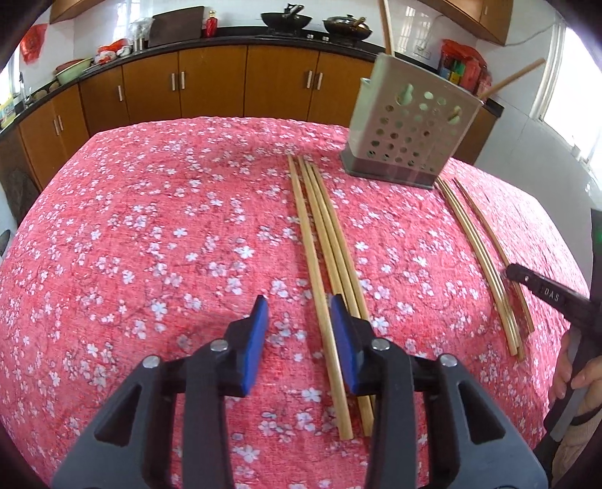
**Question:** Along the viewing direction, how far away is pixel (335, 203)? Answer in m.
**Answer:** 0.214 m

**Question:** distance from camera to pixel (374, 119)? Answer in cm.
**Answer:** 19.7 cm

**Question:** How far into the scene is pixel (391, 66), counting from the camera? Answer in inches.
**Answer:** 5.7 in

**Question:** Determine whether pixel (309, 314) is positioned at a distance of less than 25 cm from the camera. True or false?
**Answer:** true

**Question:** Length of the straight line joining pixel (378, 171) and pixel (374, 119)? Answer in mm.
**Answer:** 66 mm

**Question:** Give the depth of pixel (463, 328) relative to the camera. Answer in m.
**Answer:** 0.146 m

